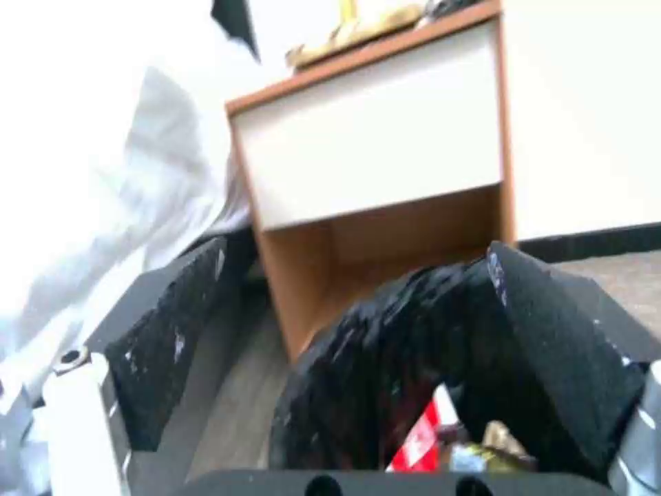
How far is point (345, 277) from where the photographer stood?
2.643 ft

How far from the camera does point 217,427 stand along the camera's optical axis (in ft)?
2.13

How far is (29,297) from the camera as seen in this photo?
10.49 inches

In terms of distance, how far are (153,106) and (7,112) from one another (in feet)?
0.35

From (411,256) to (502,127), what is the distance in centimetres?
40.6

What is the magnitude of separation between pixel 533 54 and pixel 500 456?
604 millimetres

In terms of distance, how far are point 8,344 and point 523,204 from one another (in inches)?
32.35

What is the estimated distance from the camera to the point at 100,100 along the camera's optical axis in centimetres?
24.5

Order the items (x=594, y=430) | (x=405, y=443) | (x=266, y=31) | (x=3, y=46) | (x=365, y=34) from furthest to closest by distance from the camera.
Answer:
1. (x=266, y=31)
2. (x=365, y=34)
3. (x=405, y=443)
4. (x=3, y=46)
5. (x=594, y=430)

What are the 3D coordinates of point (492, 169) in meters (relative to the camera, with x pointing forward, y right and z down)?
(0.421, 0.201, -0.077)

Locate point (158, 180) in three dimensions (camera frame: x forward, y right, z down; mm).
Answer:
(377, -197, -59)

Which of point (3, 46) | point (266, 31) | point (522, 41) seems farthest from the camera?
point (266, 31)

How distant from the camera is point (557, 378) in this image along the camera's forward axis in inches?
3.71

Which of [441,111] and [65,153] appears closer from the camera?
[65,153]

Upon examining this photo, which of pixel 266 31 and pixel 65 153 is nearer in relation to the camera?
pixel 65 153

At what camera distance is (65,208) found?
0.29m

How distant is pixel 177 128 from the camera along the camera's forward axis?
1.205 ft

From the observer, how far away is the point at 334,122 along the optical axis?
1.504ft

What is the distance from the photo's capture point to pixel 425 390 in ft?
1.14

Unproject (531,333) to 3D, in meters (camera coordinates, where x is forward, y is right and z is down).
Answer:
(0.106, 0.063, 0.020)

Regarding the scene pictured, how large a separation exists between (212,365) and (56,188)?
1.613ft

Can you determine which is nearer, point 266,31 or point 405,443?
point 405,443
